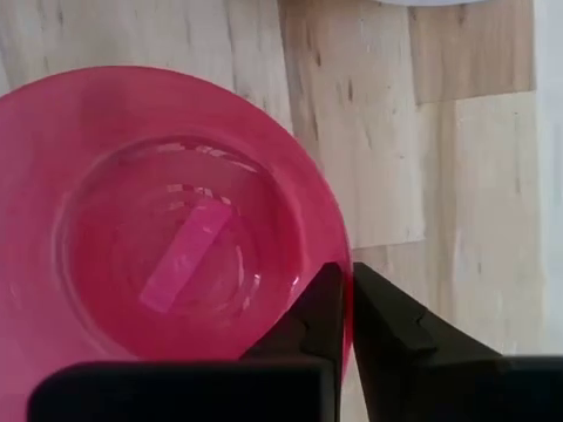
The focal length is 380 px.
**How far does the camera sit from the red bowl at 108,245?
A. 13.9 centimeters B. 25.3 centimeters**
A.

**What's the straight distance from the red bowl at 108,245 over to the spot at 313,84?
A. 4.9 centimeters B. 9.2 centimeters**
B.

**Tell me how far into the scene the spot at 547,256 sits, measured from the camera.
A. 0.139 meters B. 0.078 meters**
A.

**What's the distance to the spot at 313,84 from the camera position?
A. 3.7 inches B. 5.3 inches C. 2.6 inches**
B.

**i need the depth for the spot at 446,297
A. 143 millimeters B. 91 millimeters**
A.

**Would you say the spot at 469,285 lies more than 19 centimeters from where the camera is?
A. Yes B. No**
B.

